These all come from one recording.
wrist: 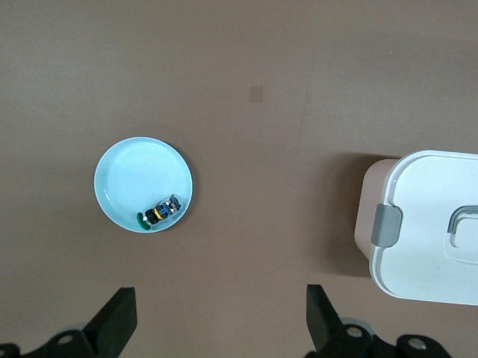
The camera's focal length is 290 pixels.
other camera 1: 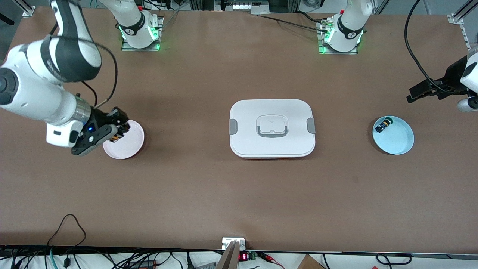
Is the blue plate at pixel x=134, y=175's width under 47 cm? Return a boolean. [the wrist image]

True

